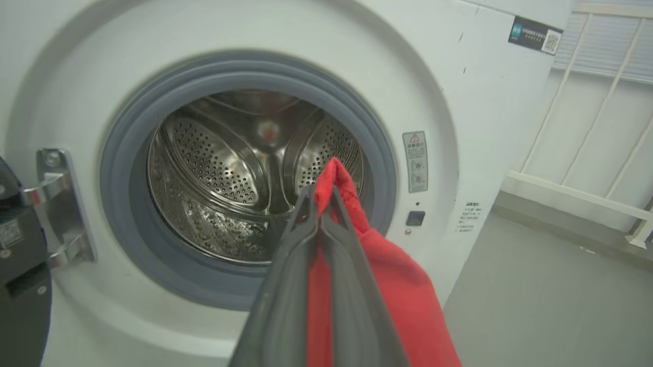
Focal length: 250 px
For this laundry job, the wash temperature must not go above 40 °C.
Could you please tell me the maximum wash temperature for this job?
The maximum wash temperature is 40 °C.
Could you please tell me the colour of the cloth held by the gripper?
The cloth is red.
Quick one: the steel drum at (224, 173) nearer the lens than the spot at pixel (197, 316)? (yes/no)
No.
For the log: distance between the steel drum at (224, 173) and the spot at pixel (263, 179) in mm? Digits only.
103
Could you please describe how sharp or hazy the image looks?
Slightly hazy and soft.
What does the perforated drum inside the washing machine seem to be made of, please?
It seems to be made of shiny metal.
